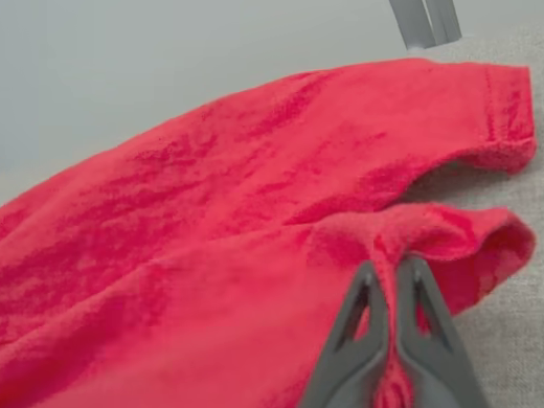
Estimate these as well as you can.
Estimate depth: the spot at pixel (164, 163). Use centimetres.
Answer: approx. 26.4 centimetres
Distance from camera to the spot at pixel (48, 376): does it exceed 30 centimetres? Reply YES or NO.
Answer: NO
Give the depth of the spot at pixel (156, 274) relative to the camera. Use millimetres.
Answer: approx. 208 millimetres
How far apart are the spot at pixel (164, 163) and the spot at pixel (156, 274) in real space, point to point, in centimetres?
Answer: approx. 7.3 centimetres
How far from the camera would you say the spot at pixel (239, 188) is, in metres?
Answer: approx. 0.243 metres
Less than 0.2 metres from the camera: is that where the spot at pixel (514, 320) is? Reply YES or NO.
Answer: YES
